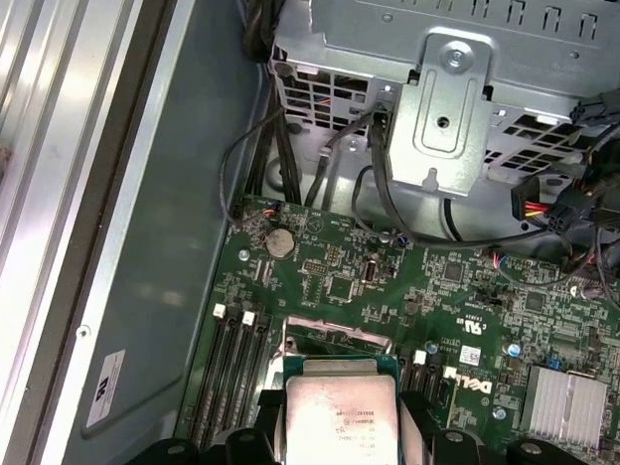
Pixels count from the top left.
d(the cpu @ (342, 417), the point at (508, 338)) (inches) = 7
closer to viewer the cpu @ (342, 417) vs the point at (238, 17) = cpu @ (342, 417)
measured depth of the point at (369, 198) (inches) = 12
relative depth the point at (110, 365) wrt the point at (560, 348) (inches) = -4
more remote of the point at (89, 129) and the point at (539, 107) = point at (89, 129)
